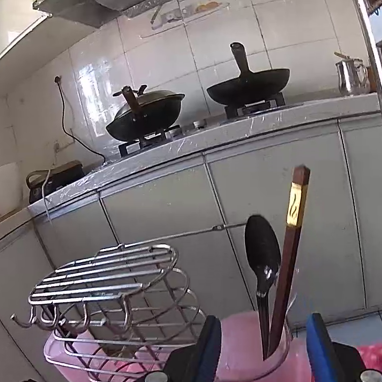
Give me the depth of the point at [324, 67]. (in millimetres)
1168
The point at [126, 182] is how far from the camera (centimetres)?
94.6
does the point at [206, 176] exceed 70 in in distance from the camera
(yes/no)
no
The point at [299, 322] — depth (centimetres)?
93.1
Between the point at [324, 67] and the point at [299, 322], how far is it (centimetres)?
108.6
